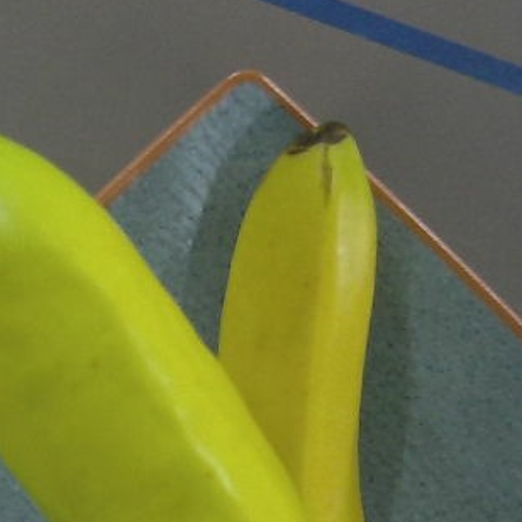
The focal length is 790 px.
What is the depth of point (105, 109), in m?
0.278
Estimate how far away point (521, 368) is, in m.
0.233
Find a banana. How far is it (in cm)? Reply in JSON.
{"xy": [83, 373], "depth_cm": 13.9}
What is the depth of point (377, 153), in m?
0.286
